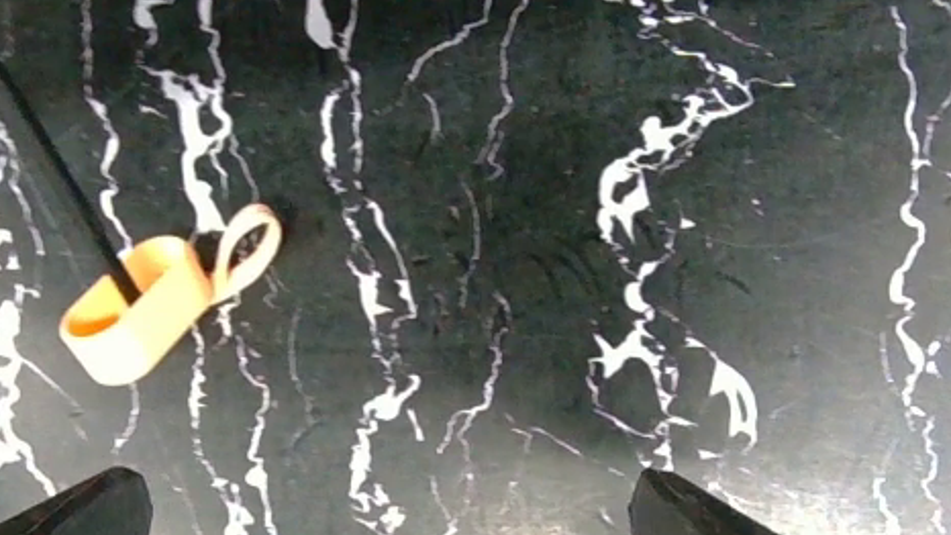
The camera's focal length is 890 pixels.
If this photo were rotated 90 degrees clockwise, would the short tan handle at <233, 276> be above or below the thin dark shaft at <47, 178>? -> below
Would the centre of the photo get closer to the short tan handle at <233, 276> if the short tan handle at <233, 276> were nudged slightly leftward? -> no
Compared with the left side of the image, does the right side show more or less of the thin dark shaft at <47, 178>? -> less
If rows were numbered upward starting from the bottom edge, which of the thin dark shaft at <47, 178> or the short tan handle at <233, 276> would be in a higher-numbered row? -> the thin dark shaft
